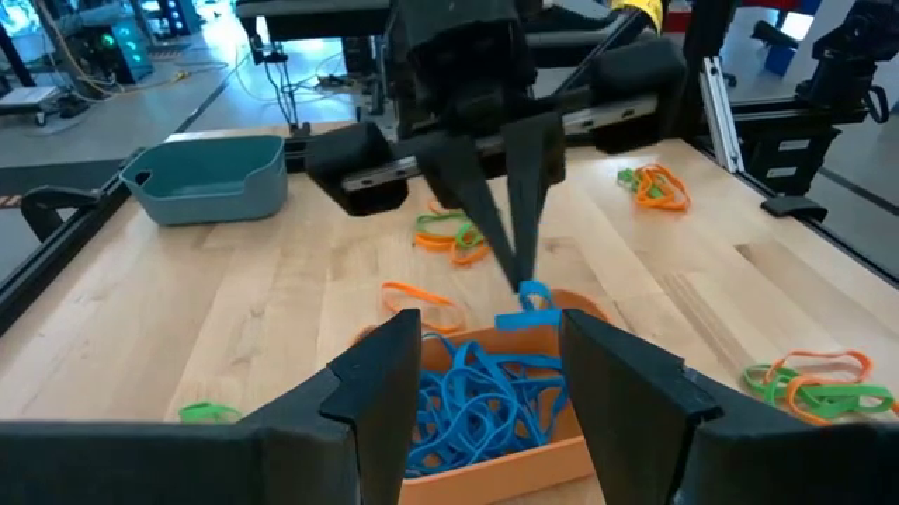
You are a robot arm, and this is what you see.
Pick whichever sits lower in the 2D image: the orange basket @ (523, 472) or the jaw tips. the orange basket @ (523, 472)
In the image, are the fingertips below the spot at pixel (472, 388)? no
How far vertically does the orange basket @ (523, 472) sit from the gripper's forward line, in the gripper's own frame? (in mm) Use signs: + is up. -110
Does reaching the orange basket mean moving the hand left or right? right
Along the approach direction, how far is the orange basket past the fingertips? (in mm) 67
